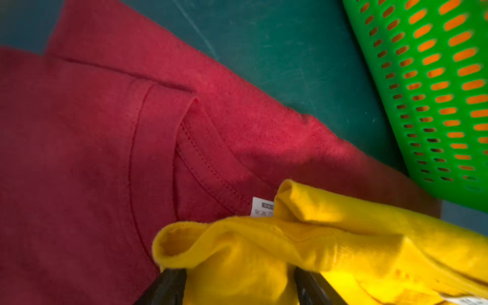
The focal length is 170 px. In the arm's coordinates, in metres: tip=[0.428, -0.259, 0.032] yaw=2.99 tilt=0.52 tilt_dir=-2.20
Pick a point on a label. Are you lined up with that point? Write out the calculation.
Label: pixel (263, 207)
Spot straight below the gripper: (237, 244)
Error right in the image ≈ 0.015 m
Error up in the image ≈ 0.022 m
Image right, in the arm's axes = (cos(yaw), sin(yaw)) = (cos(2.99), sin(2.99)) = (-0.989, 0.151)
Image up, in the arm's axes = (-sin(yaw), cos(yaw)) = (-0.151, -0.989)
Move = error right × image right + error up × image up = 0.015 × (-0.989, 0.151) + 0.022 × (-0.151, -0.989) = (-0.018, -0.019) m
Target = tip + move = (0.428, -0.259) + (-0.018, -0.019) = (0.410, -0.278) m
Length of the move = √((-0.018)² + (-0.019)²) = 0.026 m
Lined up (within 0.02 m)? 0.026 ≥ 0.02, so no
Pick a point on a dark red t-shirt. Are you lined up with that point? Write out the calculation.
Dark red t-shirt: pixel (141, 140)
Spot straight below the gripper: (237, 244)
Error right in the image ≈ -0.052 m
Error up in the image ≈ 0.059 m
Image right, in the arm's axes = (cos(yaw), sin(yaw)) = (cos(2.99), sin(2.99)) = (-0.989, 0.151)
Image up, in the arm's axes = (-sin(yaw), cos(yaw)) = (-0.151, -0.989)
Move = error right × image right + error up × image up = -0.052 × (-0.989, 0.151) + 0.059 × (-0.151, -0.989) = (0.043, -0.066) m
Target = tip + move = (0.428, -0.259) + (0.043, -0.066) = (0.471, -0.325) m
Length of the move = √(0.043² + (-0.066)²) = 0.079 m
Lined up (within 0.02 m)? 0.079 ≥ 0.02, so no
